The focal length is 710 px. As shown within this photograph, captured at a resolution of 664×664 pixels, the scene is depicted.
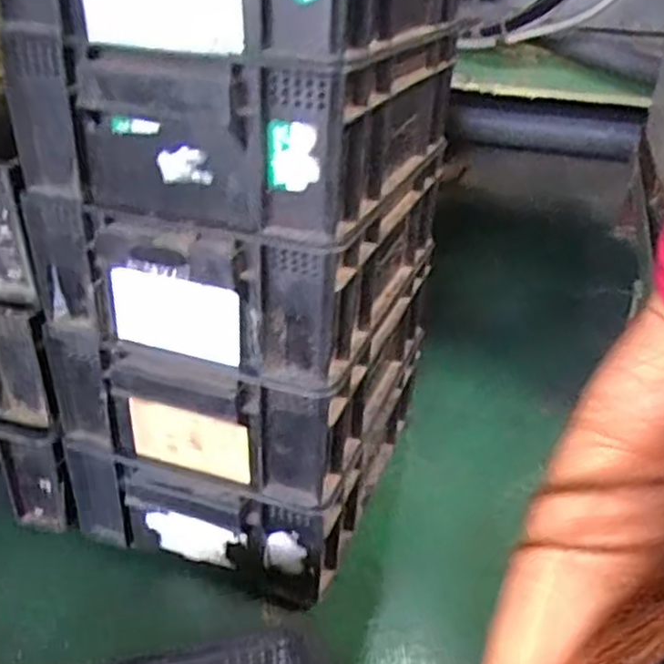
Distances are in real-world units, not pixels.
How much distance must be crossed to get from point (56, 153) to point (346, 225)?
0.686 feet

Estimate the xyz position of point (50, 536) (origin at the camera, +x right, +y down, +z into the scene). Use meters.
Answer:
(-0.261, 0.189, 0.666)

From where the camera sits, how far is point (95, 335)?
562 mm

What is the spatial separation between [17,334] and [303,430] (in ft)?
0.822

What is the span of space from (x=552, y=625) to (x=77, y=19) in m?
0.415

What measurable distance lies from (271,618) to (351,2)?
0.473 m

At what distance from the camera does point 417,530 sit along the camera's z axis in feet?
2.246

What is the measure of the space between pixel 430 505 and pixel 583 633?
1.436 feet

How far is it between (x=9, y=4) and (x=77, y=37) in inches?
2.49

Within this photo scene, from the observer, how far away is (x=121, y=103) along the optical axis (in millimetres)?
443

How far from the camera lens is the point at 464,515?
0.707m

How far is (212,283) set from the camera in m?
0.476

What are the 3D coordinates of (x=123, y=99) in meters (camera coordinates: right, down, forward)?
(-0.128, -0.143, 0.442)

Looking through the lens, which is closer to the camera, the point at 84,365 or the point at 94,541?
the point at 84,365

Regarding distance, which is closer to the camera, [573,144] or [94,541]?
[94,541]

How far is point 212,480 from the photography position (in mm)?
576

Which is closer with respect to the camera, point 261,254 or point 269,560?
point 261,254

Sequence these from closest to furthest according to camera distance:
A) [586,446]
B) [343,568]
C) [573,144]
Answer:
[586,446] < [343,568] < [573,144]

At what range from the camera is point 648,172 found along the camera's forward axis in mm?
1309

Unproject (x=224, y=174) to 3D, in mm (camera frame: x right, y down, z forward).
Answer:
(-68, -100, 453)

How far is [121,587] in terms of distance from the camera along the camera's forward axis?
2.065 feet

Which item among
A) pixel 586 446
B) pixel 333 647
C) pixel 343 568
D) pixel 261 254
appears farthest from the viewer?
pixel 343 568

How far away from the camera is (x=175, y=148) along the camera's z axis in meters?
0.456
